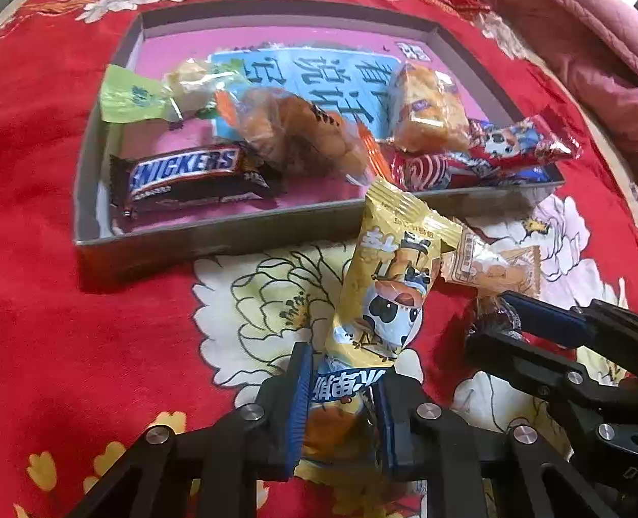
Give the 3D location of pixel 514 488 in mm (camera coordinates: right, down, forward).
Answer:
(44, 53, 48)

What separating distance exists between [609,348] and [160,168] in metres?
0.24

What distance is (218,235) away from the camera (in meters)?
0.12

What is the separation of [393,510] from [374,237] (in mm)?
115

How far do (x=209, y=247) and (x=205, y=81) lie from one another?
3.87 inches

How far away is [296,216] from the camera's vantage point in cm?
12.3

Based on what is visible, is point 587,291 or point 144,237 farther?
point 587,291

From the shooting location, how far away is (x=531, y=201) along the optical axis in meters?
0.19

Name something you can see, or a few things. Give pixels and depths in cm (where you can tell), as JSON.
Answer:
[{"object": "pink padded jacket", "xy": [579, 24]}, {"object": "red flowered cloth", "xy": [45, 278]}, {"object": "grey cardboard tray", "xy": [197, 238], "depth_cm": 11.6}, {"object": "yellow snack packet", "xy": [386, 289], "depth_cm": 10.0}]

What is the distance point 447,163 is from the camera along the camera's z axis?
0.15 metres

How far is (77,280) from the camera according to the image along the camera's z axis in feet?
0.38

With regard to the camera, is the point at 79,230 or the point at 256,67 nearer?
the point at 79,230

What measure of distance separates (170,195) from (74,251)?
2.37 inches

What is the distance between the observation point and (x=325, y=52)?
0.22 m

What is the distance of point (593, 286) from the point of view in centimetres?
18.0

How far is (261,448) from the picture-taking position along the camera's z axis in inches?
2.68

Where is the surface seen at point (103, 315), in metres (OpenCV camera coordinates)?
(-0.093, 0.023, 0.111)

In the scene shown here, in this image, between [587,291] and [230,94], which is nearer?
[230,94]
